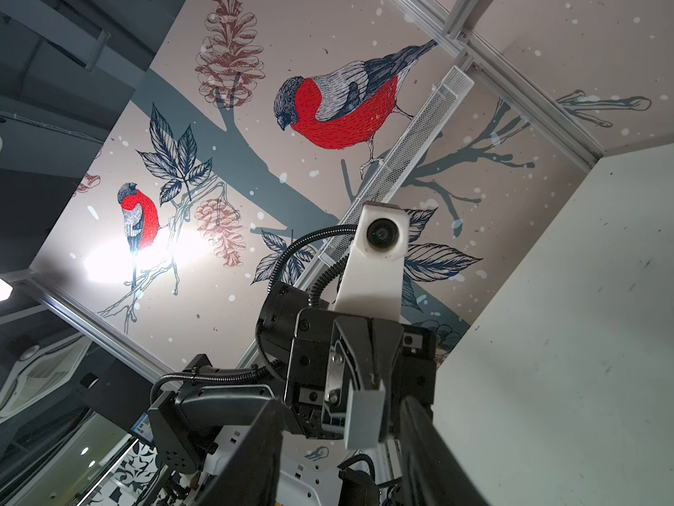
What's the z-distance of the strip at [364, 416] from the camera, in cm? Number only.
11
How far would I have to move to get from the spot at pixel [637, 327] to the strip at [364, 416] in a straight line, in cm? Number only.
44
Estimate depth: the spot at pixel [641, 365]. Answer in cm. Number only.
32
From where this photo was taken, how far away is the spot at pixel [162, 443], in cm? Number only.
36
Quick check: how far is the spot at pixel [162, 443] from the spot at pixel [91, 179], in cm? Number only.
63
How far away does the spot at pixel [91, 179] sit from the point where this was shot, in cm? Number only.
69
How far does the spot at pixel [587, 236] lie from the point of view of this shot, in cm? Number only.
50
